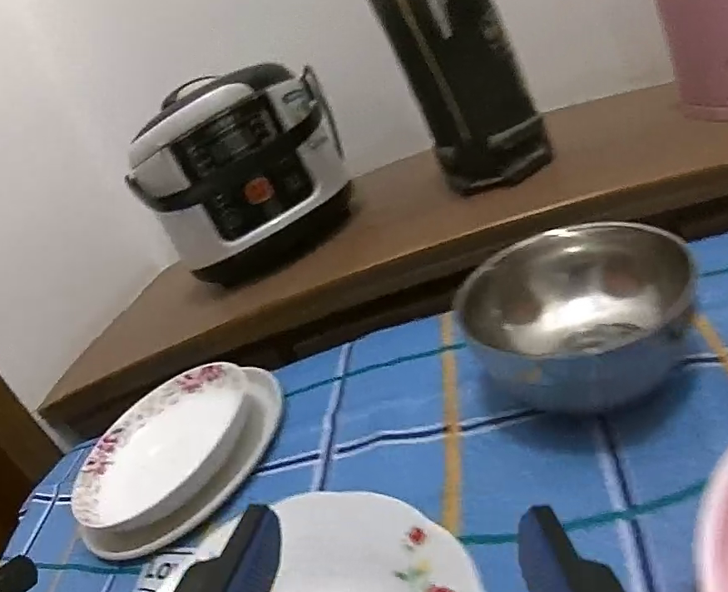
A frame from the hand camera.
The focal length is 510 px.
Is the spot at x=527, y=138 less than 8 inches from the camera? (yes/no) No
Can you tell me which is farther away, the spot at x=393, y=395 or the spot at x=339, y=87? The spot at x=339, y=87
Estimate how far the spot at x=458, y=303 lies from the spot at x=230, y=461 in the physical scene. Roughly 7.2 inches
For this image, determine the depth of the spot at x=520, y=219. Roughly 14.5 inches
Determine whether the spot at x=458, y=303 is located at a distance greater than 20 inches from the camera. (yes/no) No
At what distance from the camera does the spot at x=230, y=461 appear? Roughly 12.7 inches
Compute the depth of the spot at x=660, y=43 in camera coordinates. Roughly 23.7 inches
